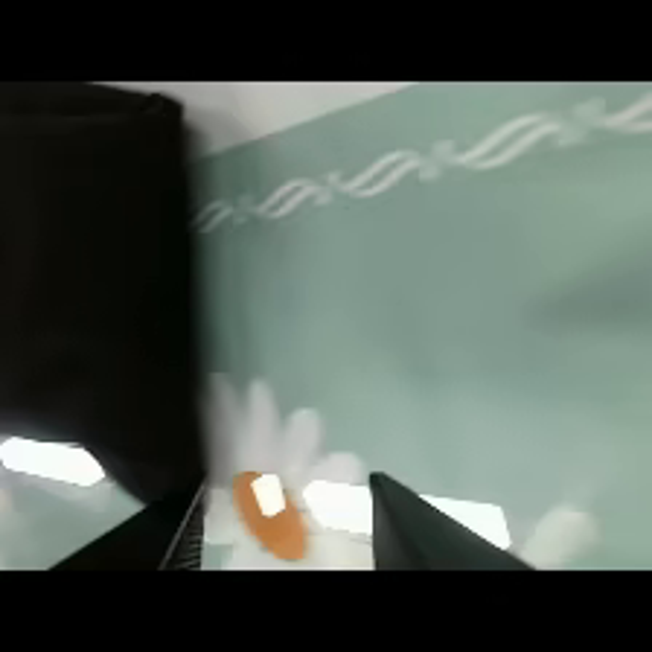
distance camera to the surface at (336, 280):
215 mm
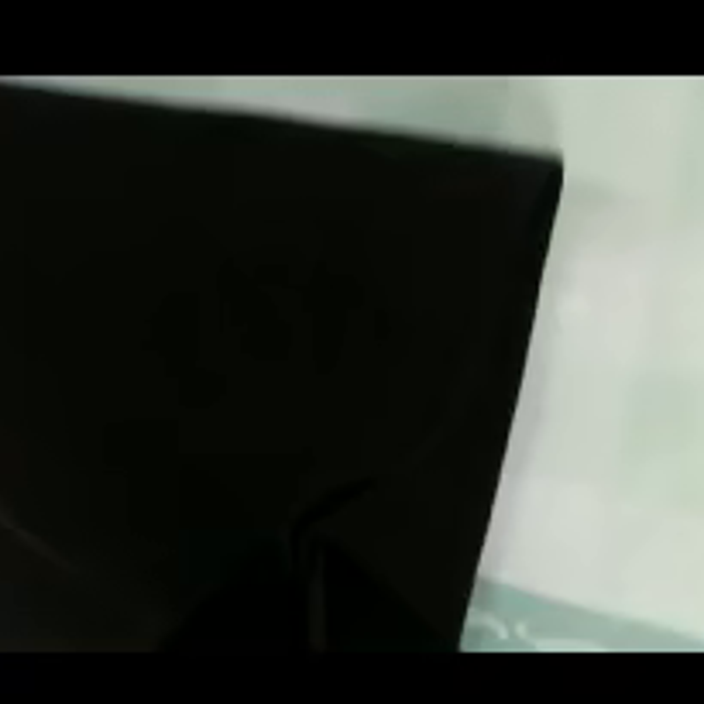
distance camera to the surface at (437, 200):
212 mm
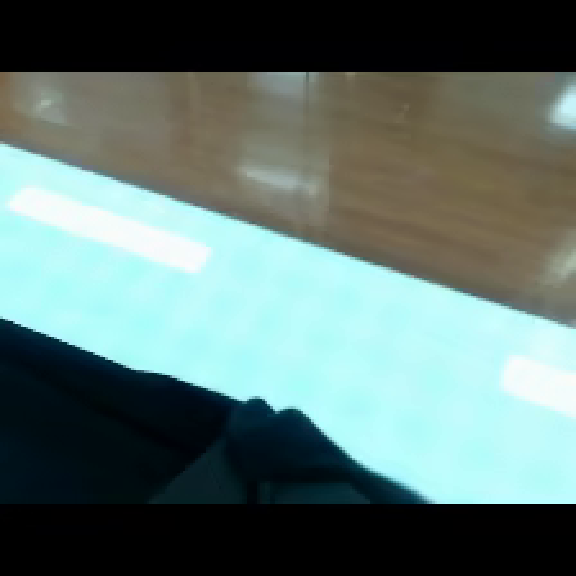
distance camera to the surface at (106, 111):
632 mm
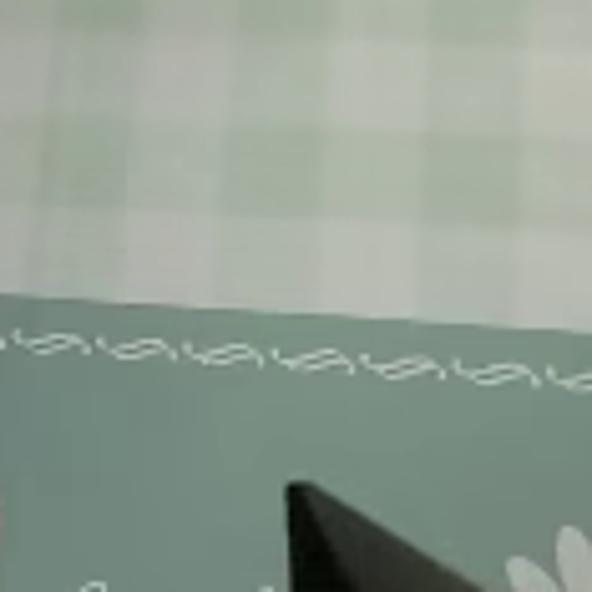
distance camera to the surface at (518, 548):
452 mm
